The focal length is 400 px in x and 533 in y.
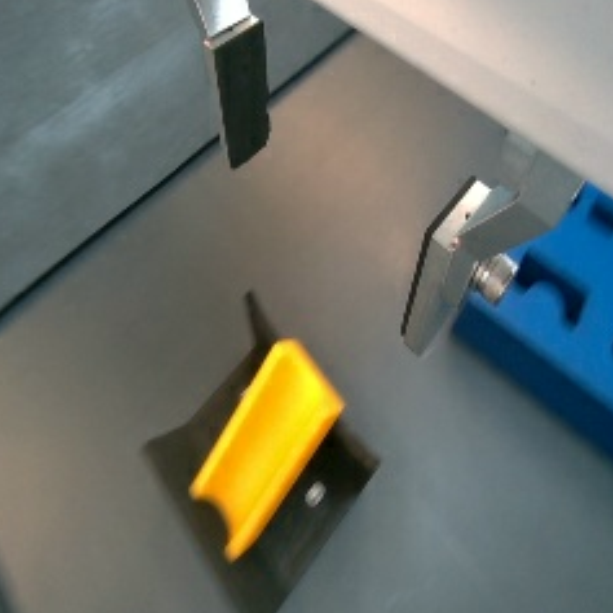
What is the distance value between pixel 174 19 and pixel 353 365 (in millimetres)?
297

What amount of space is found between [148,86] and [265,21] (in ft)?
0.439

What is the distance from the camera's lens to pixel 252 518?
253 mm

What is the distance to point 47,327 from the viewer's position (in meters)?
0.344

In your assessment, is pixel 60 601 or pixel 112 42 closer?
pixel 60 601

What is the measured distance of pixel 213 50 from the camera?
133mm

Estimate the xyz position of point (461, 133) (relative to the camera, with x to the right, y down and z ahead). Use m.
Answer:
(0.165, -0.138, 0.426)

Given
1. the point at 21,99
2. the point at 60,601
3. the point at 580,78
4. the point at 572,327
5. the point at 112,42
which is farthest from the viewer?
the point at 112,42

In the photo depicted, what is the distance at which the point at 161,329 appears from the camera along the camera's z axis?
0.345 m

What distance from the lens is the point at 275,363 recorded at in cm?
24.8

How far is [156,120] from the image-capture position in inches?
15.03

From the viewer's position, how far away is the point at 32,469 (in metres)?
0.305

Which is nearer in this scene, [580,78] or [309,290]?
[580,78]

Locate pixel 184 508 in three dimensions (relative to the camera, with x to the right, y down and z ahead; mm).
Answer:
(-79, 99, 263)

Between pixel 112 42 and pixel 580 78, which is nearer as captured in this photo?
pixel 580 78

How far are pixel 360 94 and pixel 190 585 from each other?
0.387 m

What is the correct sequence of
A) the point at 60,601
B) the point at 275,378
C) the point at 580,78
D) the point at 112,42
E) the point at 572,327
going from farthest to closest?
the point at 112,42 → the point at 572,327 → the point at 60,601 → the point at 275,378 → the point at 580,78

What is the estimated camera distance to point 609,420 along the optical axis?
0.285 meters

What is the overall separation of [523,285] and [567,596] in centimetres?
17.6

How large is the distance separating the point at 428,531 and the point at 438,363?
3.96 inches

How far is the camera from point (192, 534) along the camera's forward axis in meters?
0.257

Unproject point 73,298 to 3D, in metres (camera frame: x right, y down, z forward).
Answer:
(-0.206, -0.005, 0.354)

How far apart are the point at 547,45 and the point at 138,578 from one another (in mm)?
319
